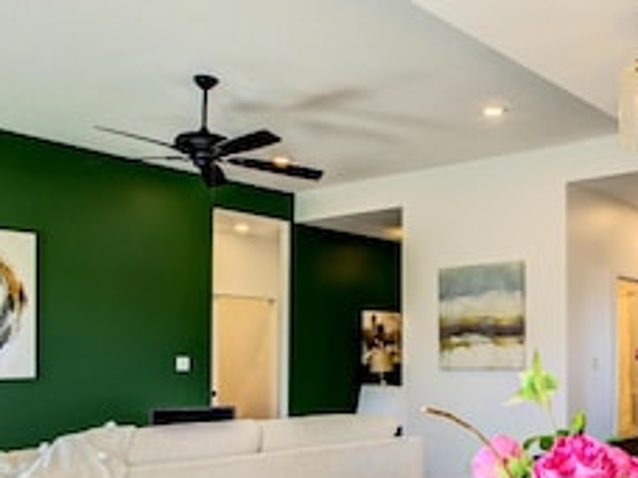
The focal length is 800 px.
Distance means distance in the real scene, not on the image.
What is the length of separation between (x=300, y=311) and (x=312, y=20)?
4.29m

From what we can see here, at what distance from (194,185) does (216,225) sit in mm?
870

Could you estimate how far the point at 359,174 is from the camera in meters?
7.40

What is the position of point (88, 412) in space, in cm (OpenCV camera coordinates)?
(-175, 140, 674)

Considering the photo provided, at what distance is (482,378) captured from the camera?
6.36 meters

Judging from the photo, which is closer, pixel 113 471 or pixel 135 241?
pixel 113 471

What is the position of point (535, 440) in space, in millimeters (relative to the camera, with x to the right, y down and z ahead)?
(306, 285, 1076)

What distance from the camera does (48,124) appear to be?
6.43 meters

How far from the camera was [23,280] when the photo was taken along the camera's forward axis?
21.5 ft

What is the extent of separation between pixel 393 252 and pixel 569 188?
3455mm

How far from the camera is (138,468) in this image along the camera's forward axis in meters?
3.34

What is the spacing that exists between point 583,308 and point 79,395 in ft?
13.1

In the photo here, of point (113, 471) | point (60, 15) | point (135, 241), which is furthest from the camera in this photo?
point (135, 241)

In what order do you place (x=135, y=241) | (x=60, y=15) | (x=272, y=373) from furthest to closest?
(x=272, y=373) > (x=135, y=241) > (x=60, y=15)

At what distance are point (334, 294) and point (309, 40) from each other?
4.34 metres

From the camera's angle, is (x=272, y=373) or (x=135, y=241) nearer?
(x=135, y=241)

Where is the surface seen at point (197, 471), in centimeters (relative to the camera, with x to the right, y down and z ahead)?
(-49, 99, 348)

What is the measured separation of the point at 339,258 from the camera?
863cm

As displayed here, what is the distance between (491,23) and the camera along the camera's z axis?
3.39 metres

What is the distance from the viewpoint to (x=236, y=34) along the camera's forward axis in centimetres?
445

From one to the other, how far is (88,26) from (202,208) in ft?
10.4

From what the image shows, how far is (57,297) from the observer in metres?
6.71
